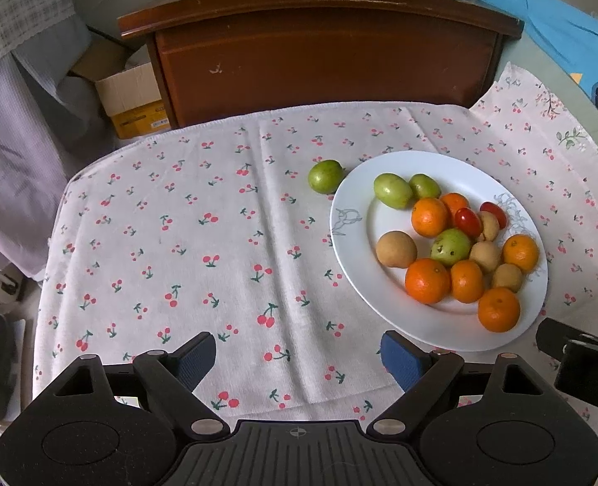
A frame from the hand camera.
Question: What distance is there between the white plate seen at <353, 240> and the cloth seen at <174, 244>?
Answer: 14.9 cm.

Question: Give an estimate of the distance between the cardboard box seen at <132, 94> and the brown wooden cabinet seen at <328, 57>.
Answer: 31.6 cm.

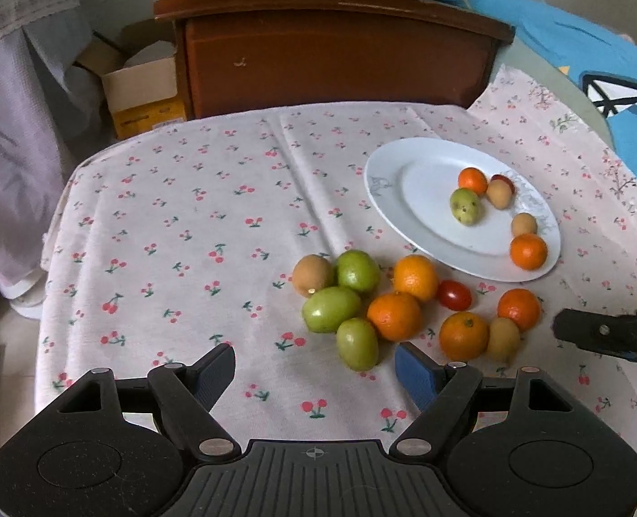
Question: What distance is there between the table seen at <158, 226> and pixel <561, 120>?
Answer: 48.5 cm.

Question: Give an estimate of the distance between pixel <536, 185> and pixel <330, 175>.
Answer: 26.2 cm.

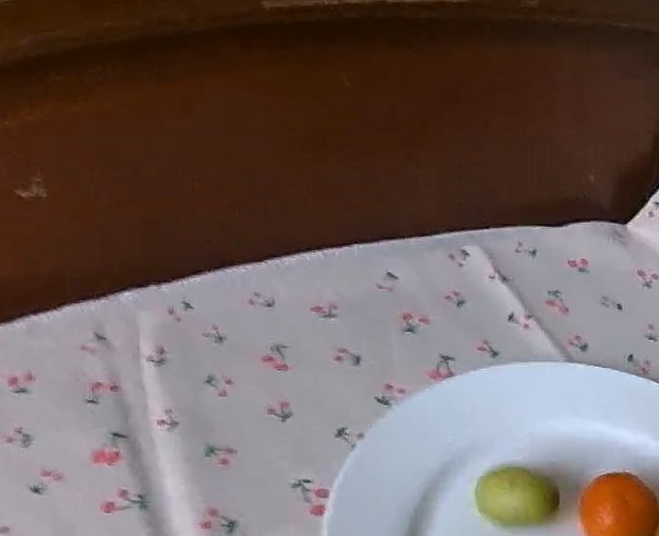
Question: What distance is there between the white plate seen at <381, 522> and the cherry-print cloth seen at <53, 446>?
Answer: 14.4 cm.

Question: Give an estimate of the distance between pixel <379, 194> and the wooden cabinet seen at <266, 135>.
Answer: 7.4 cm.

